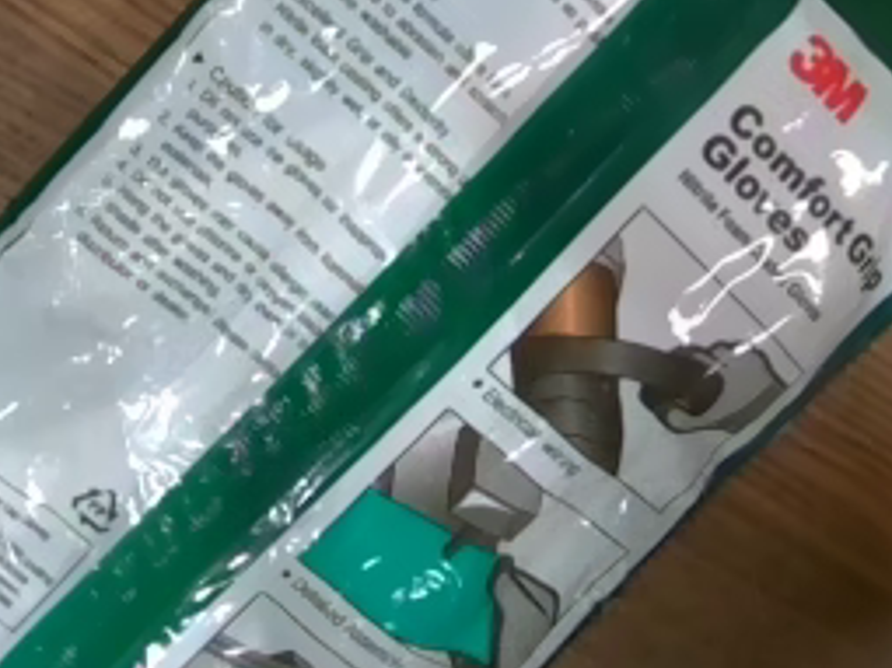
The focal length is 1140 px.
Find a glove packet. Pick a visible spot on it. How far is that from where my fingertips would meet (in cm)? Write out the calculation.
Where the fingertips would meet: at (473, 613), depth ≈ 9.5 cm
Glove packet: at (411, 246), depth ≈ 19.1 cm
Forward = object depth - fingertip depth = 19.1 - 9.5 = 9.6 cm
Right of the fingertips ≈ -1.2 cm
Down from the fingertips ≈ -2.8 cm
Distance = √(forward² + right² + down²) = √(9.6² + (-1.2)² + (-2.8)²) = 10.1 cm
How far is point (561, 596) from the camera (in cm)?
21.2
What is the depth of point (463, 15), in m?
0.187
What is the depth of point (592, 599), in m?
0.216
